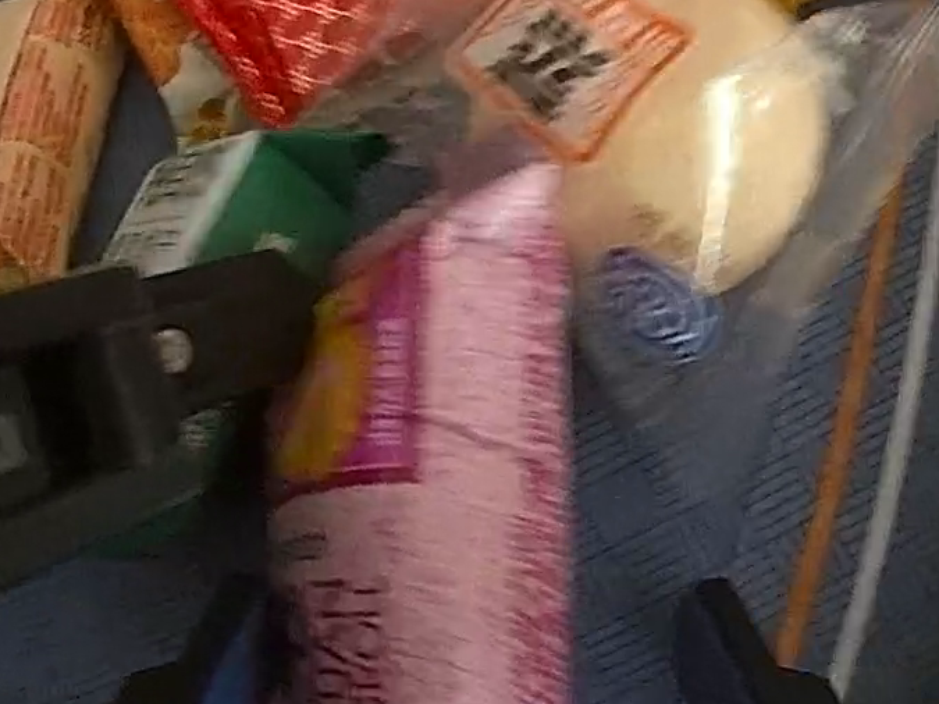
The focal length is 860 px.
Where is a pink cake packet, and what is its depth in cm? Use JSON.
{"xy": [419, 530], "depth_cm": 9.5}
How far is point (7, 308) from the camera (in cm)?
7.1
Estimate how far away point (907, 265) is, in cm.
13.4
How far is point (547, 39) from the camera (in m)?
0.109
